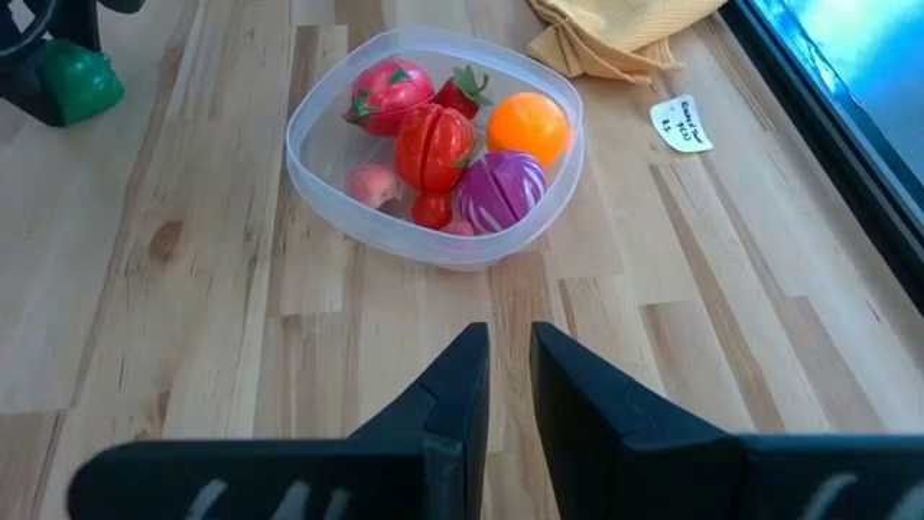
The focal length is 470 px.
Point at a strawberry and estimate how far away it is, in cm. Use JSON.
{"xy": [459, 96], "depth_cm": 31.6}
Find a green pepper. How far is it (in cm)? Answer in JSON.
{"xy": [78, 77], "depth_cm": 32.0}
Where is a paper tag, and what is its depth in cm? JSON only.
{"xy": [674, 117], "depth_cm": 38.4}
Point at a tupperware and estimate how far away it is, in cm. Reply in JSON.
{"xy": [328, 145], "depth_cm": 34.4}
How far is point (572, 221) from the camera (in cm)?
32.3
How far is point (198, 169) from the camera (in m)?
0.323
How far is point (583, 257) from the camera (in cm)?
30.8
